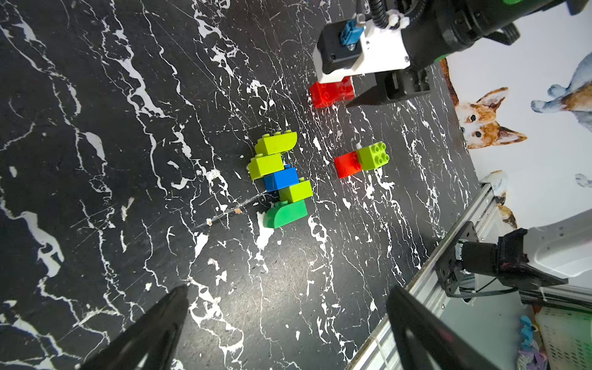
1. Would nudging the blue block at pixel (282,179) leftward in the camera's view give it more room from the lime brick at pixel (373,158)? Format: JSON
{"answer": "yes"}
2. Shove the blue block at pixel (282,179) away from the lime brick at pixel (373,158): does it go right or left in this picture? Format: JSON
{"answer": "left"}
